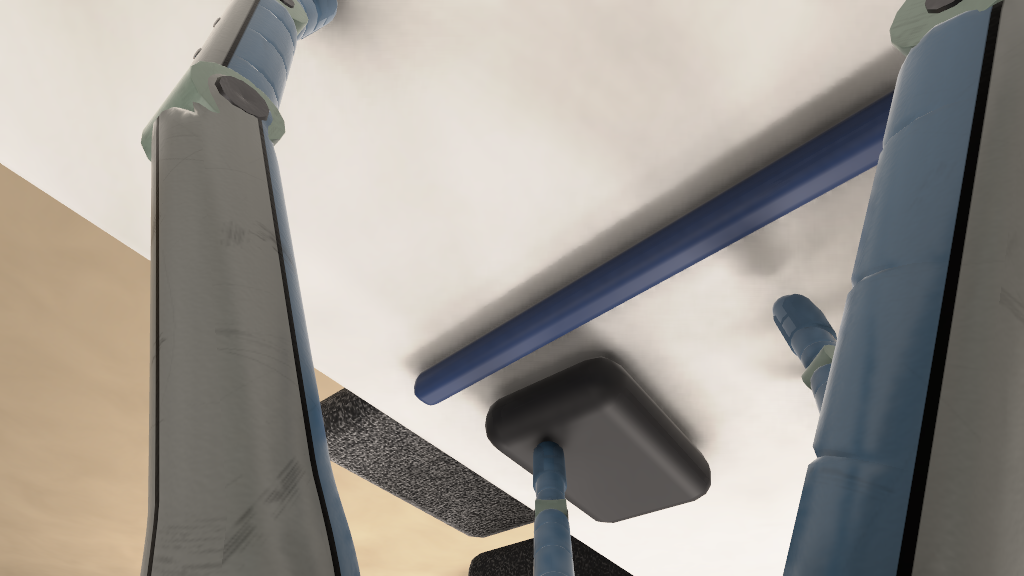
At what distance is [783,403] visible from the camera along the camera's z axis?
0.245m

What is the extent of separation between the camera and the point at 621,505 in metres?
0.261

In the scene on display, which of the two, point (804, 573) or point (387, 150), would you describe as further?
point (387, 150)

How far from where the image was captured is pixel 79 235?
45.07 inches

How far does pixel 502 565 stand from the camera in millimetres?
807

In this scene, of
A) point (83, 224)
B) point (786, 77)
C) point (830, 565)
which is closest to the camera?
point (830, 565)

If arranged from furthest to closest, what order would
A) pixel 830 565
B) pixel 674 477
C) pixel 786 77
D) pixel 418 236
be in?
pixel 674 477 → pixel 418 236 → pixel 786 77 → pixel 830 565

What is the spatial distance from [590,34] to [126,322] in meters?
1.644

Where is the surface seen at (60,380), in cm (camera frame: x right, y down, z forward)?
(-145.8, 29.9, 152.4)

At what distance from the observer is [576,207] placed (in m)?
0.176

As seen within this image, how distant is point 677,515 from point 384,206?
0.292 metres

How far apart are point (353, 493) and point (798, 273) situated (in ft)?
6.844

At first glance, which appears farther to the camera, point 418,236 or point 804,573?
point 418,236

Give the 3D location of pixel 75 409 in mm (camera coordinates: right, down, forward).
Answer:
(-1505, 419, 1627)

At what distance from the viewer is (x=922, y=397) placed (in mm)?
36

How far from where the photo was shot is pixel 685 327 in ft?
0.699

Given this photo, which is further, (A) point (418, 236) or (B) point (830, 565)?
(A) point (418, 236)

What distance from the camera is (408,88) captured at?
0.151 meters

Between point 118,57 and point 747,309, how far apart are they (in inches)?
9.72

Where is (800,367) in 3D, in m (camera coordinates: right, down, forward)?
(0.139, 0.038, 0.227)

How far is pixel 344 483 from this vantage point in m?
1.885

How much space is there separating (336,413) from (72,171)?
0.555 m

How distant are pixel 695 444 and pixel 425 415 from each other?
15.6cm
